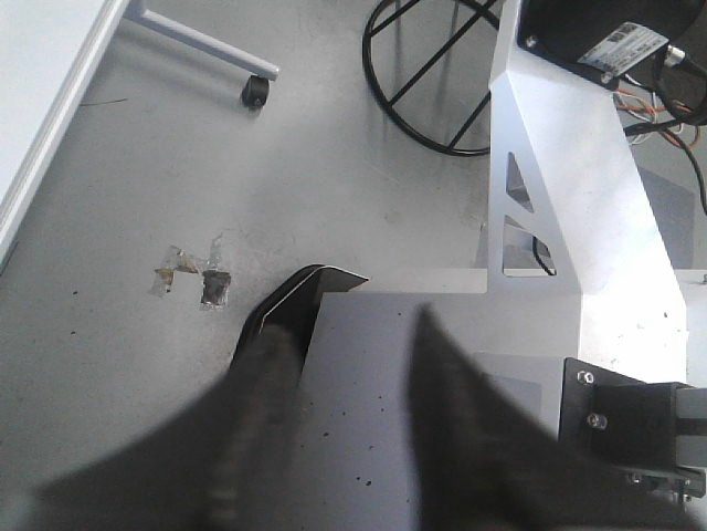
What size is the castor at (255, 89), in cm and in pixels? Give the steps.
True size: about 6.8 cm
Opposite edges: (249, 109), (260, 77)
Size in the image = sqrt((260 - 249)^2 + (109 - 77)^2) = 34 px
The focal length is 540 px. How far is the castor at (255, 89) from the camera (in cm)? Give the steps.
Distance from the camera = focal length * true size / size in the image = 540 * 6.8 / 34 = 108.0 cm
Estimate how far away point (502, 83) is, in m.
0.423
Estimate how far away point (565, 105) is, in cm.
43.6
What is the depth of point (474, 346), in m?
0.573
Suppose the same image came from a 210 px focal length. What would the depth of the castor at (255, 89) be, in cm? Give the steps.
Distance from the camera = focal length * true size / size in the image = 210 * 6.8 / 34 = 42.0 cm
